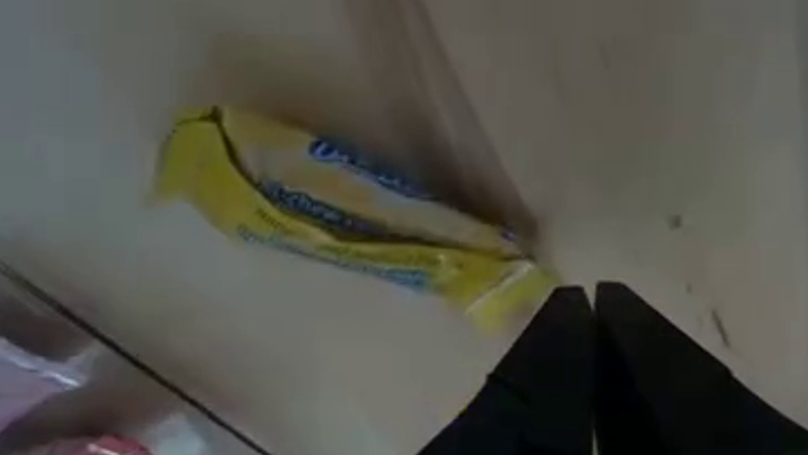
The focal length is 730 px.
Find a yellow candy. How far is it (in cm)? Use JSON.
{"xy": [348, 209], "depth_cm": 10.3}
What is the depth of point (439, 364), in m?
0.144
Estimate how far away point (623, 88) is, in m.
0.100
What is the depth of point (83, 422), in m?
0.150
